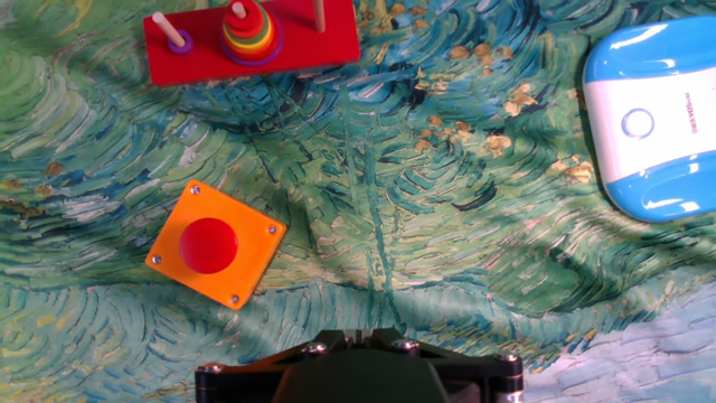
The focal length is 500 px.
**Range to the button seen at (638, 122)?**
Depth: 43.2 centimetres.

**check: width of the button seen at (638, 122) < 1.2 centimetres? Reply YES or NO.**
NO.

